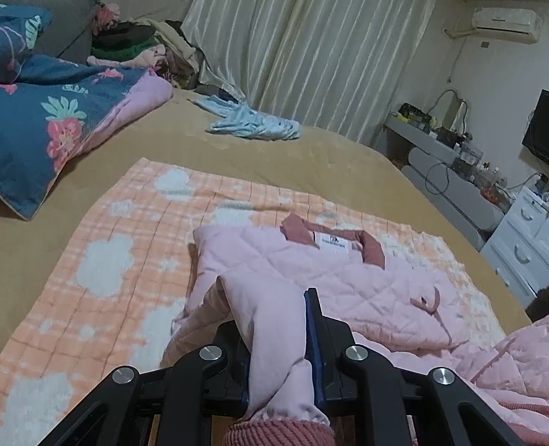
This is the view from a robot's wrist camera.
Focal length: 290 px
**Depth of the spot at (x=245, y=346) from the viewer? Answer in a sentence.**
The distance from the camera to the spot at (x=245, y=346) comes out to 0.08 meters.

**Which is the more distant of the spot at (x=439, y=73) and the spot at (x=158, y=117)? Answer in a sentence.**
As for the spot at (x=439, y=73) and the spot at (x=158, y=117), the farther away is the spot at (x=439, y=73).

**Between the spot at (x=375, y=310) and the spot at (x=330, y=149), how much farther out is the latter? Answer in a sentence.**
Along the viewing axis, the spot at (x=330, y=149) lies beyond the spot at (x=375, y=310) by 1.00 meters.

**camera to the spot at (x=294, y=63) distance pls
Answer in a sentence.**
The spot at (x=294, y=63) appears at a camera distance of 2.43 meters.

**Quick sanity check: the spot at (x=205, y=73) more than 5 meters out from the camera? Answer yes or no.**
no

